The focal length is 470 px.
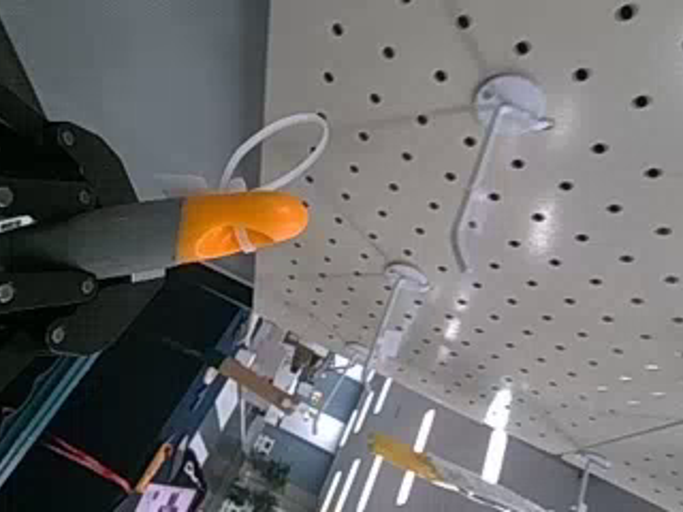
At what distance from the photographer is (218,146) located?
394 millimetres

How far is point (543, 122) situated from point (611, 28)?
1.94 inches

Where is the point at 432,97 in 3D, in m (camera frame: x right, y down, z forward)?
(0.048, -0.084, 0.243)

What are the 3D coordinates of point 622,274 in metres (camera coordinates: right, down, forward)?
(0.173, 0.011, 0.280)

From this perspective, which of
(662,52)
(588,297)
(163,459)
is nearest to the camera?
(662,52)

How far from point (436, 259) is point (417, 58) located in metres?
0.155

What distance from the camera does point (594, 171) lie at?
236mm

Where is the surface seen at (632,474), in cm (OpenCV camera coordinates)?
(32.3, 24.3, 49.8)

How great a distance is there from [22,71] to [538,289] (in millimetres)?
486

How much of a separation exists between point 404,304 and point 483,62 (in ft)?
0.771

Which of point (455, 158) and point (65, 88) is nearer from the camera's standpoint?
point (455, 158)

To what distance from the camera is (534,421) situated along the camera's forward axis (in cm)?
48.5

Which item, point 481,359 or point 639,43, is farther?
point 481,359

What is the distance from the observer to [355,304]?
44.6 centimetres

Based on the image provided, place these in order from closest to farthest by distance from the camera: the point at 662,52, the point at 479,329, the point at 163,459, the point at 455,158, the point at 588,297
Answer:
the point at 662,52 < the point at 455,158 < the point at 588,297 < the point at 479,329 < the point at 163,459

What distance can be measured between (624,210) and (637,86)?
0.073m

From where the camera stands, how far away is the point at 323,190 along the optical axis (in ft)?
1.106

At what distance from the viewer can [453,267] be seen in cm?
34.2

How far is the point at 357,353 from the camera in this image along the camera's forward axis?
525 mm

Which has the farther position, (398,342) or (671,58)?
(398,342)

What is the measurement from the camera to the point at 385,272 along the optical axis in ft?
1.247

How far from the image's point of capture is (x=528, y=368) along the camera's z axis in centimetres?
40.7

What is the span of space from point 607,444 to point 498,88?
0.415 metres
